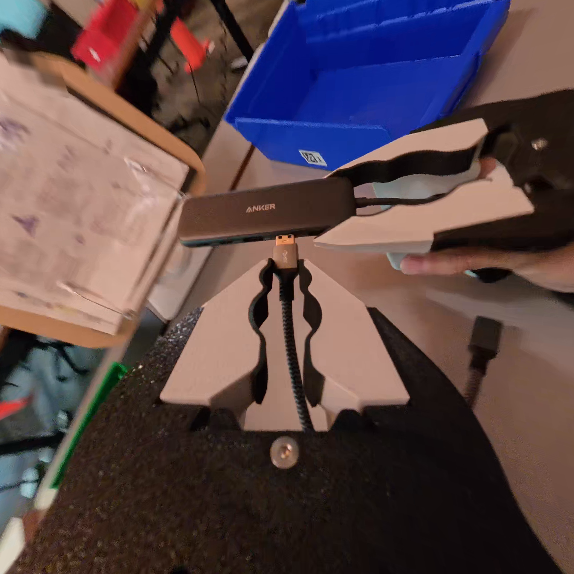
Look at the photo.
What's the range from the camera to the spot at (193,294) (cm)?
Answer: 46.7cm.
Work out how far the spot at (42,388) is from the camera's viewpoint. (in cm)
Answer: Close to 249.0cm.
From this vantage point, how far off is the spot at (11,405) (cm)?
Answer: I'd estimate 252.9cm.
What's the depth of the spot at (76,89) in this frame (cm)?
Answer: Close to 30.7cm.
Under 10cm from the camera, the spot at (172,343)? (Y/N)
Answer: Y
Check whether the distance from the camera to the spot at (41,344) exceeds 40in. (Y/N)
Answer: Y
